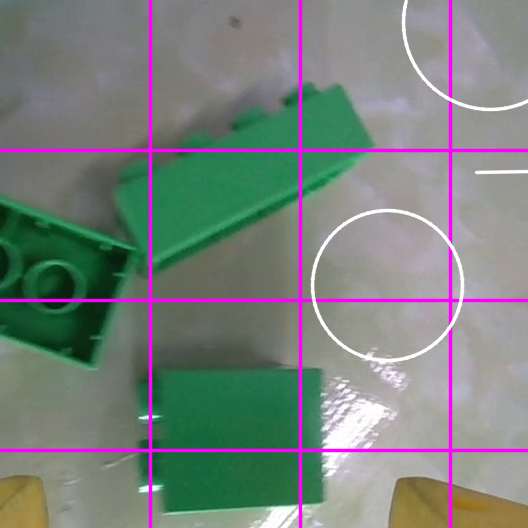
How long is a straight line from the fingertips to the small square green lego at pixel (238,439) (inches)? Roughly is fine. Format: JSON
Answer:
{"value_in": 1}
